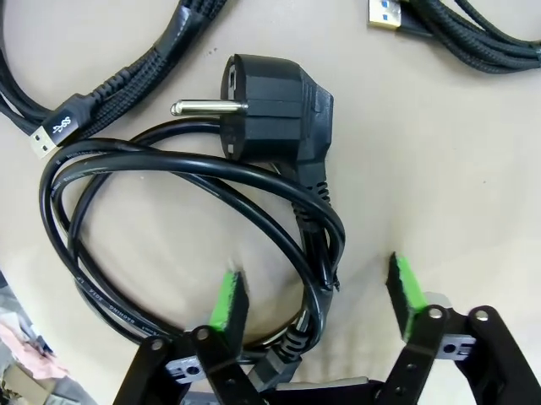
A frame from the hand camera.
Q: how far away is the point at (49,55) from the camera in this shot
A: 11.2 centimetres
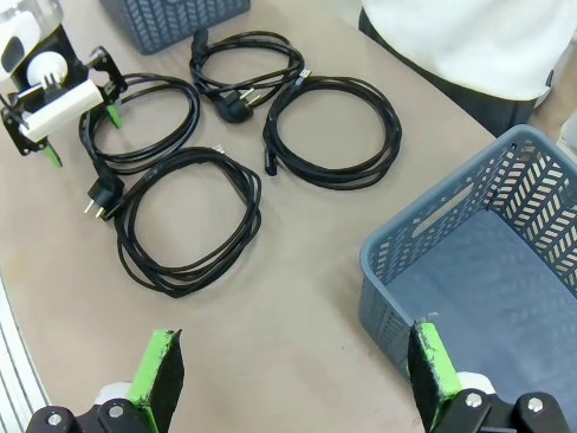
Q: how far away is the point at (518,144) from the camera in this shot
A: 35.6 centimetres
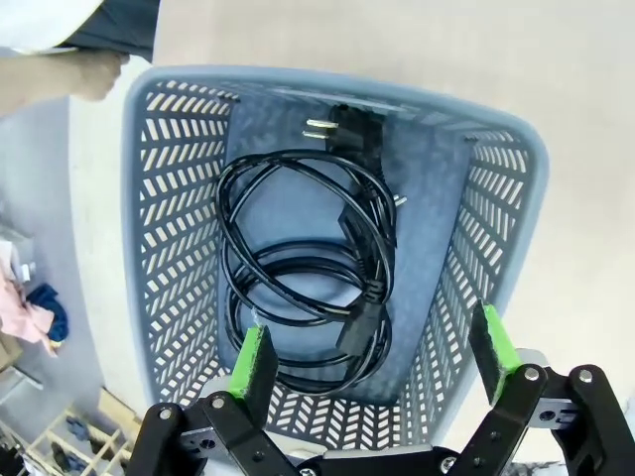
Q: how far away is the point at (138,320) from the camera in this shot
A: 22.9 centimetres
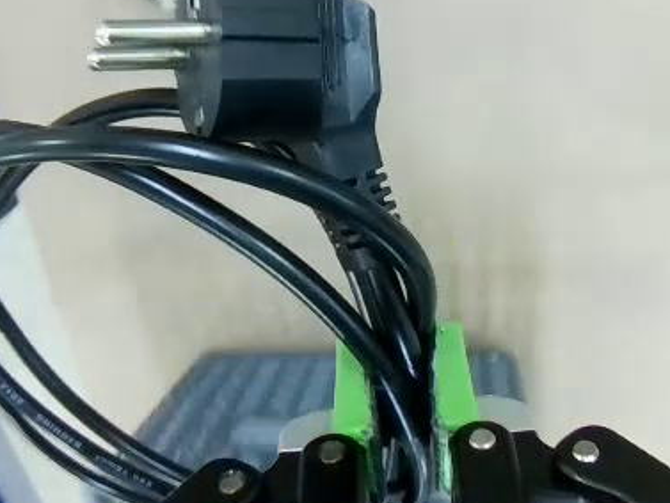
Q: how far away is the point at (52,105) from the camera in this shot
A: 34.1 centimetres
